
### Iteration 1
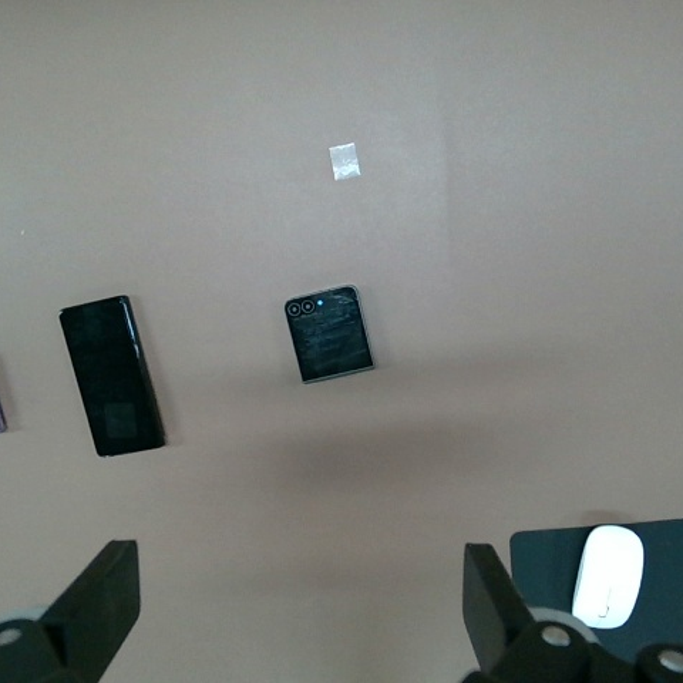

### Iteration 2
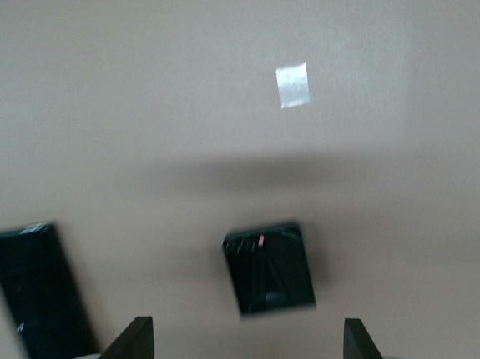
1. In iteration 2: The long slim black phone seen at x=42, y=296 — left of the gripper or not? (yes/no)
yes
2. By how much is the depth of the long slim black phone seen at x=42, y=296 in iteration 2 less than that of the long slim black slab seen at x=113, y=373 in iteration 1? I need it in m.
0.239
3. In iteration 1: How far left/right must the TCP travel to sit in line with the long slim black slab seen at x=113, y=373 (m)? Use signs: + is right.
-0.217
